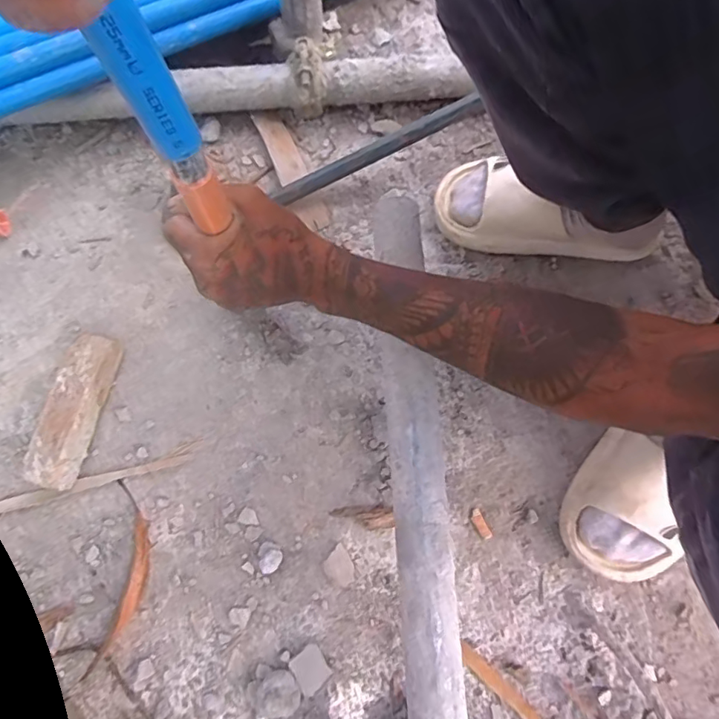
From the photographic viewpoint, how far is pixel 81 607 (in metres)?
0.522

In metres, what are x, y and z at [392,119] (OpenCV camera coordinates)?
(0.043, -0.315, 0.667)

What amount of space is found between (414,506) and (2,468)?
451mm

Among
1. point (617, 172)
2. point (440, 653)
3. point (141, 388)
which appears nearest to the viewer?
point (440, 653)

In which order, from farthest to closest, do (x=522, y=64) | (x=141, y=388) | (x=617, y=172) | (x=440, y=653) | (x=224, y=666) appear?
(x=141, y=388) > (x=224, y=666) > (x=617, y=172) > (x=440, y=653) > (x=522, y=64)

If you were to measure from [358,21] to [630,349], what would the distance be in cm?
64.3

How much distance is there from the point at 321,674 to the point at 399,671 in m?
0.079

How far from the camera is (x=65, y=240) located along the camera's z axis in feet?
2.030

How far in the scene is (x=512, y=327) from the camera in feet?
1.065

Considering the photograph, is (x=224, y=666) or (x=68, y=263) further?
(x=68, y=263)

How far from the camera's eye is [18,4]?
16.8 centimetres

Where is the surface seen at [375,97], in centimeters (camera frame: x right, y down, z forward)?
(2.0, -32.5, 63.2)

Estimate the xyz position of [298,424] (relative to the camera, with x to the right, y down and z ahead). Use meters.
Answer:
(-0.068, 0.073, 0.571)

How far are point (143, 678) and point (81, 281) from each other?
0.437m

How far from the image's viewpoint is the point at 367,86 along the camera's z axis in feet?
2.034

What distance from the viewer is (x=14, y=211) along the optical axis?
0.612m

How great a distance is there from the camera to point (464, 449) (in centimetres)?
56.7

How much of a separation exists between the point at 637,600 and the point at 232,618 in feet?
1.385

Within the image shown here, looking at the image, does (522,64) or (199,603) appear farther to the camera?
(199,603)

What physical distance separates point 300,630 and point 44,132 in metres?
0.671

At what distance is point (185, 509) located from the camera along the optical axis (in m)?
0.546

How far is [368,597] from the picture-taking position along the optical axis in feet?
1.738
